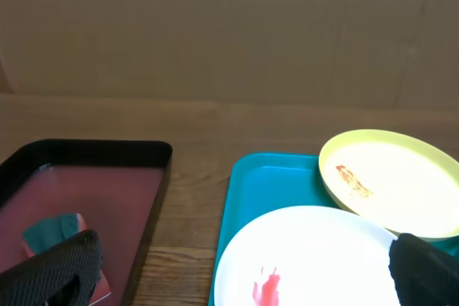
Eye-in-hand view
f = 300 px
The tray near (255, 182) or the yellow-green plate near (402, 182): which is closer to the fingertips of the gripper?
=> the tray
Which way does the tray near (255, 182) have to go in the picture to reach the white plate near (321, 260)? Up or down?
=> down
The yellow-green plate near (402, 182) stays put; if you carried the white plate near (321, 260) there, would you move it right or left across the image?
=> right
